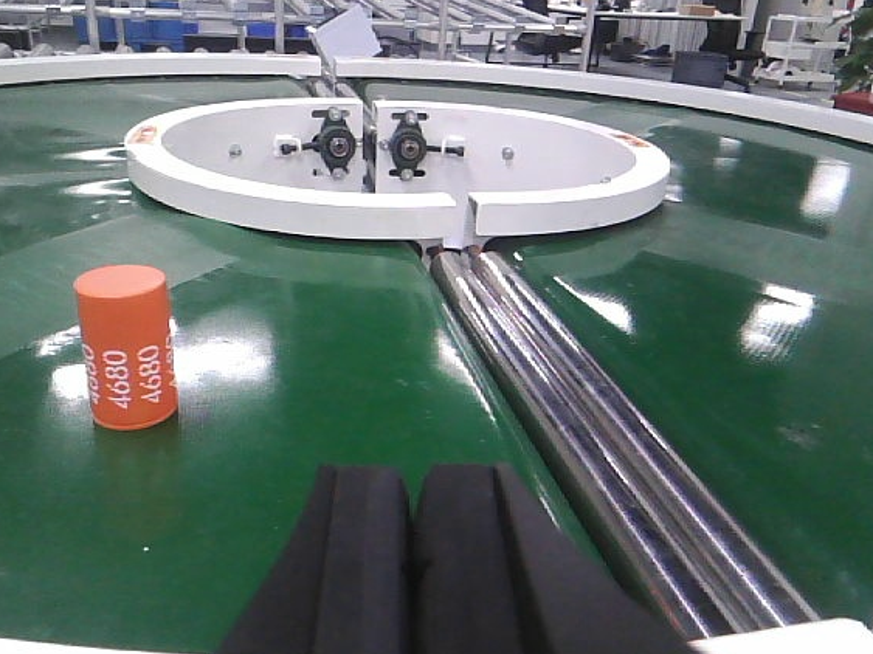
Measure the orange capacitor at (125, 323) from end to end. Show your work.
True span ~ 8.8 cm
Endpoints: (118, 266), (139, 429)
Apparent span = sqrt((139 - 118)**2 + (429 - 266)**2) = 164 px
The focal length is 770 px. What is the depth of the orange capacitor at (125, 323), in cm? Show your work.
Distance = focal length * true span / apparent span = 770 * 8.8 / 164 = 41.3 cm
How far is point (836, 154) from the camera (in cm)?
118.6
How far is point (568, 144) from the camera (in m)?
1.09
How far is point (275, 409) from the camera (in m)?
0.44
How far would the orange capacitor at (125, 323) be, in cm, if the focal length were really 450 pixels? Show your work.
Distance = focal length * true span / apparent span = 450 * 8.8 / 164 = 24.1 cm
